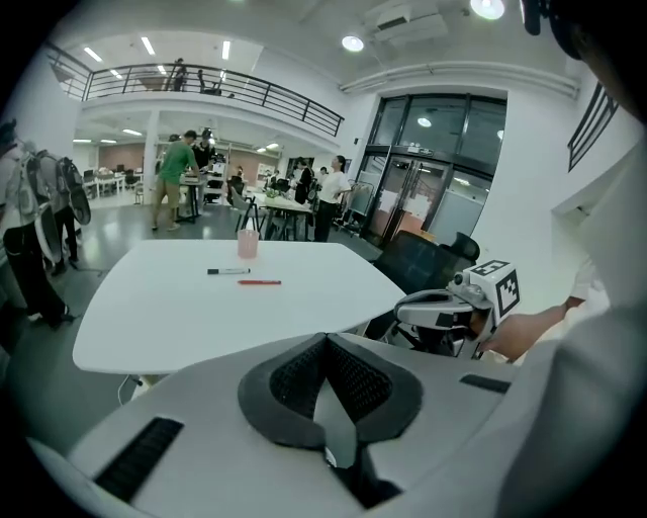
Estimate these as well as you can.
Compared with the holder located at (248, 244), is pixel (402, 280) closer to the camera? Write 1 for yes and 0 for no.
0

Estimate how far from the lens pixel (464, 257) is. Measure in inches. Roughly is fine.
That's 39 in.

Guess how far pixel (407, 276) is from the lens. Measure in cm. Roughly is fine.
About 106 cm.

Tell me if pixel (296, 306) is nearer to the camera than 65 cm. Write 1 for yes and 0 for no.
1

